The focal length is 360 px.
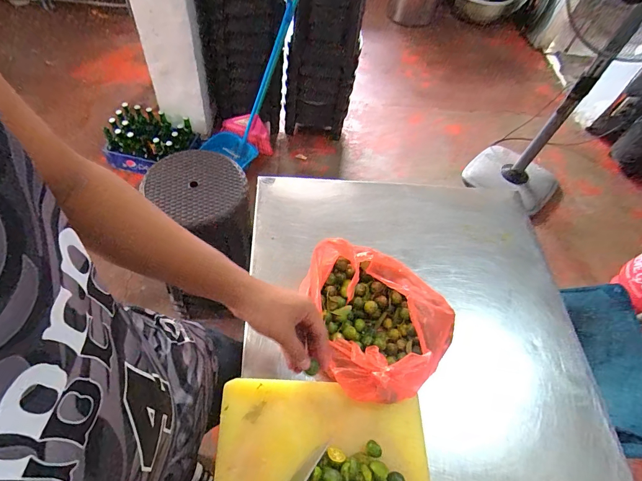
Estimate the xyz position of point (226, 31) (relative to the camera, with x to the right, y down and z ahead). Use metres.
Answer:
(-0.436, -0.941, 1.644)

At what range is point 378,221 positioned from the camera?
787 millimetres

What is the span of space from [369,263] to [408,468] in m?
0.321

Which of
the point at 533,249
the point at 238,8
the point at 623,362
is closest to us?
the point at 533,249

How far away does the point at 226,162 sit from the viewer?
1102 millimetres

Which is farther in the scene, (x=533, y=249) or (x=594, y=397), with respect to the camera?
(x=533, y=249)

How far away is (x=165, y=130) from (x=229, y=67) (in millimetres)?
434

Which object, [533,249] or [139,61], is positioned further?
[139,61]

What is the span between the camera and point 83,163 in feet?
1.248

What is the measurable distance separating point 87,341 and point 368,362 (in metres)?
0.402

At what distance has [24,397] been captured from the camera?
0.171m

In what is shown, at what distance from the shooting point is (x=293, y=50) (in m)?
1.819

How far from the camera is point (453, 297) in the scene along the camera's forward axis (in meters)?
0.695

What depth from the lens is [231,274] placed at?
1.406ft

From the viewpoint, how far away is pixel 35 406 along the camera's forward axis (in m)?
0.177

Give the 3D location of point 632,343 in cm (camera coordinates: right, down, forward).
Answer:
(88.4, 29.9, 109.4)

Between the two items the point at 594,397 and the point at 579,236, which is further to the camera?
the point at 579,236

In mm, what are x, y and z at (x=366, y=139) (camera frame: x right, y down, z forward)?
(250, -577, 2140)

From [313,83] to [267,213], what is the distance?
1419 mm

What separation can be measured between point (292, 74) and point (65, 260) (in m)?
1.901

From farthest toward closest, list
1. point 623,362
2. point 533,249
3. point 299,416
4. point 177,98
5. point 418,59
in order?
point 418,59 > point 177,98 > point 623,362 > point 533,249 > point 299,416

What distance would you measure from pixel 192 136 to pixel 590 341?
1.904 meters

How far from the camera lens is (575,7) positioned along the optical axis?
88.01 inches
